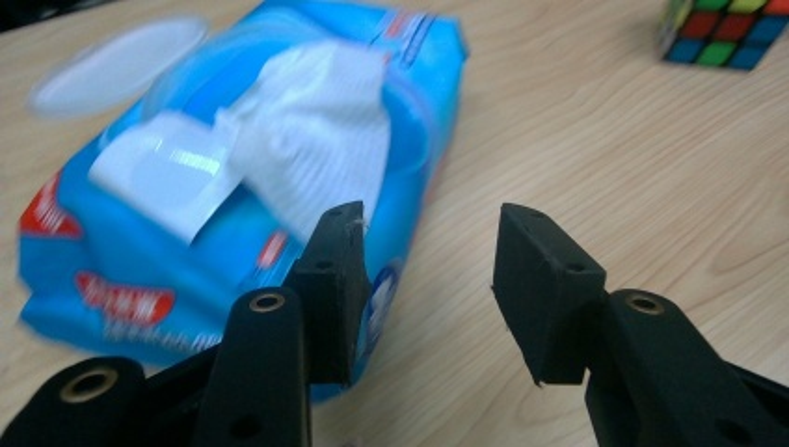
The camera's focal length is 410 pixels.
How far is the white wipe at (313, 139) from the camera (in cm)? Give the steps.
Actual span ≈ 6.1 cm
Endpoints: (231, 165), (387, 116)
Apparent span = sqrt((387 - 231)^2 + (165 - 116)^2) = 164 px
Depth = focal length * actual span / apparent span = 410 * 6.1 / 164 = 15.2 cm
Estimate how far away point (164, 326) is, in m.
0.130
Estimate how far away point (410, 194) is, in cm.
15.6
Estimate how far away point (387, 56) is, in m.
0.193
